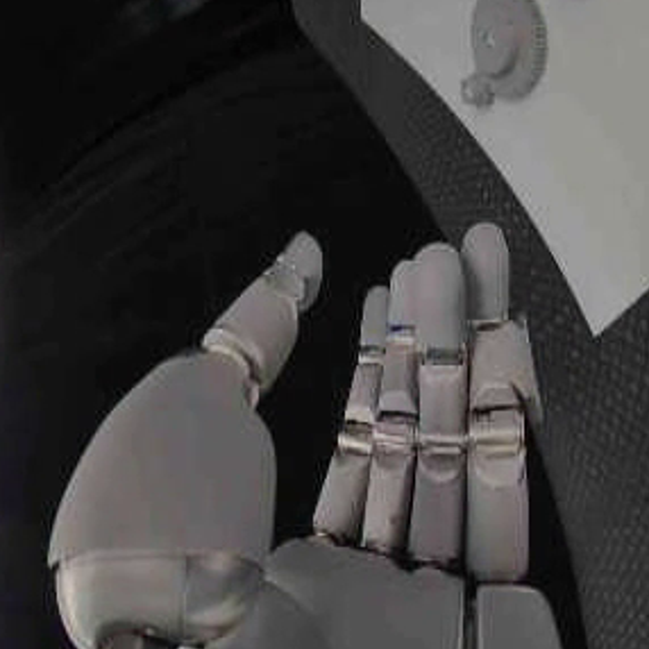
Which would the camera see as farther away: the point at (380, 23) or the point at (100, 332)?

point at (100, 332)

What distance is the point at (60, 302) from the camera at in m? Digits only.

0.811

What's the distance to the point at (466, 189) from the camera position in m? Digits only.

0.288

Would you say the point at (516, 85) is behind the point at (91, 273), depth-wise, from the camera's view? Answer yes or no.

no

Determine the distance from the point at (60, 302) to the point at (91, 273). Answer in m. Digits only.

0.154

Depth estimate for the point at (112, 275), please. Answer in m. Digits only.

0.819

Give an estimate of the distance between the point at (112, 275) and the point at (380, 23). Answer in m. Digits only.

0.891

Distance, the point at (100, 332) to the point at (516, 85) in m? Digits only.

1.001

